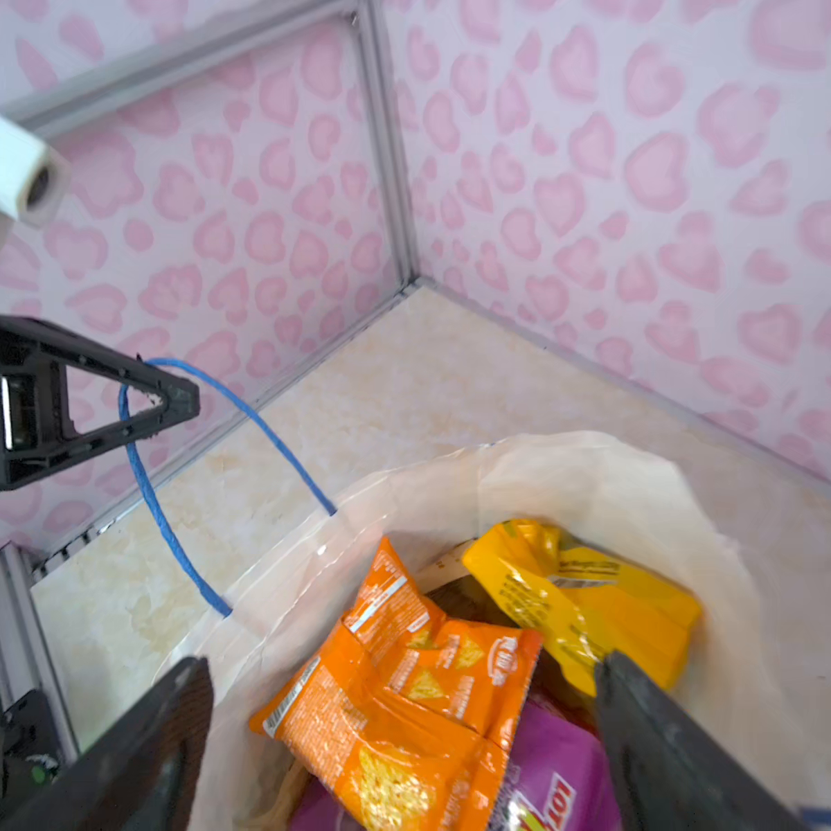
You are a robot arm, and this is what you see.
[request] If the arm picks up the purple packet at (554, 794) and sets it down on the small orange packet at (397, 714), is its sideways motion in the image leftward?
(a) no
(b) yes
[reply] b
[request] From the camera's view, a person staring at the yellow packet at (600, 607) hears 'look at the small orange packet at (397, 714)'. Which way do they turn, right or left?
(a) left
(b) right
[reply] a
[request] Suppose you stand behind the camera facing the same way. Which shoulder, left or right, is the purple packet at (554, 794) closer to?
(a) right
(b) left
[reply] a
